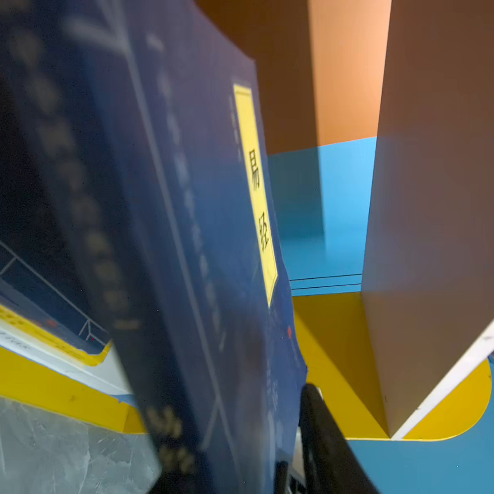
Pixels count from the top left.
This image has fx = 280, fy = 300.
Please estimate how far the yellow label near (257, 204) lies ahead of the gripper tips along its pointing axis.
Approx. 53 millimeters.

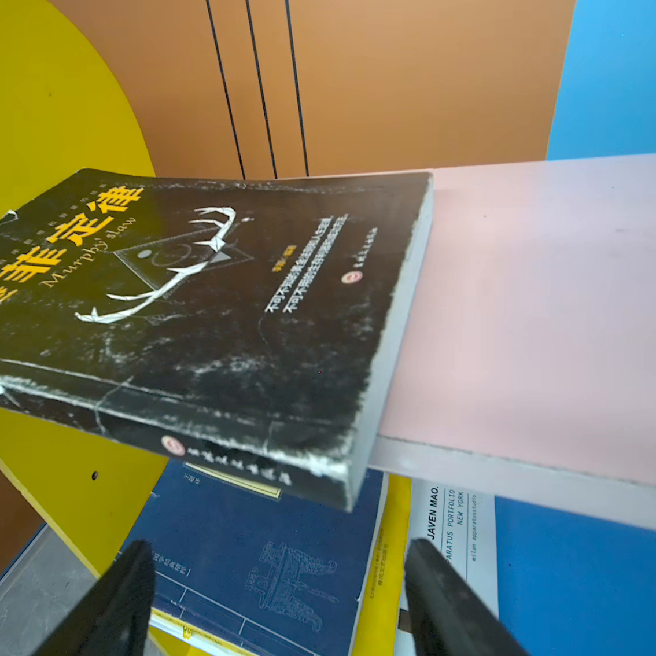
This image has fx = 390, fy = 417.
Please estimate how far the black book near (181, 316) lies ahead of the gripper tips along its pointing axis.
Approx. 44 millimeters.

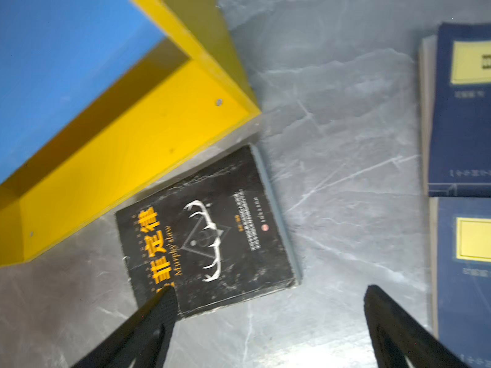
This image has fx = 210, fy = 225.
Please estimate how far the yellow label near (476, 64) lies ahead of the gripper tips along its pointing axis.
Approx. 125 millimeters.

